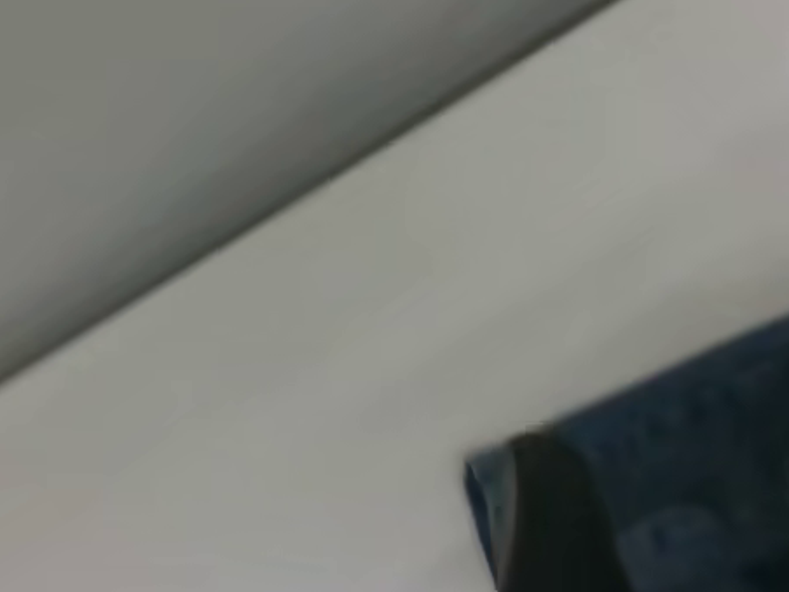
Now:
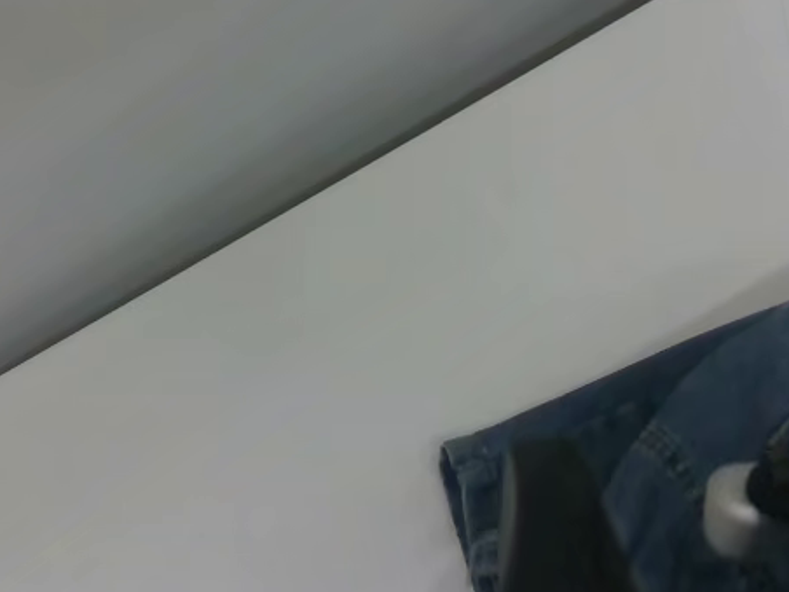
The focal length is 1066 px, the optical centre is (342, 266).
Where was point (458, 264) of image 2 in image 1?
[474, 247]
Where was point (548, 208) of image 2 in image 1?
[575, 180]
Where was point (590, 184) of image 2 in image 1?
[622, 150]
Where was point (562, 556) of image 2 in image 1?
on the gripper
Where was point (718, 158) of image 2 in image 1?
[768, 113]
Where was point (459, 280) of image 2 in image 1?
[476, 265]
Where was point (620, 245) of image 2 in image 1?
[659, 218]
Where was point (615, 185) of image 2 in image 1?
[650, 150]
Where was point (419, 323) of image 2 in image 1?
[433, 316]
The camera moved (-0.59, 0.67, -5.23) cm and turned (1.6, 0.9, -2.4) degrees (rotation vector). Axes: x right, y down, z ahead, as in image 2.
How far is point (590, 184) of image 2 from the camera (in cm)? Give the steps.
Same point in image 1: (622, 150)
Lens distortion: small
With the camera's turn undone = (622, 150) rotated by (-1.6, -0.9, 2.4) degrees = (607, 192)
Disparity in x = 607 - 590 = 17 px
Pixels from centre = 607 - 342 = 265 px
Depth = (focal length × move right - pixels from centre × move ahead) / disparity = (1066 × (-0.59) - 265 × (-5.23)) / 17 = (-628.94 - (-1385.95)) / 17 = 757.01 / 17 = 44.5 cm
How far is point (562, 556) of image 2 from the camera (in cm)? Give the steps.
Same point in image 1: it moves with the camera, so can't triangulate
Estimated depth ≈ 9.7 cm
